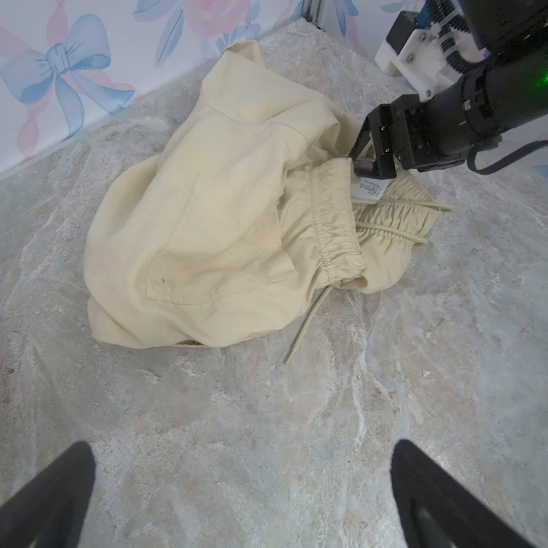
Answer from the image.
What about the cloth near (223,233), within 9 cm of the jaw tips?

Nope.

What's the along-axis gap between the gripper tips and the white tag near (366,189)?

32.7 cm.

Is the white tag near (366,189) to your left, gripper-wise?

Nope.

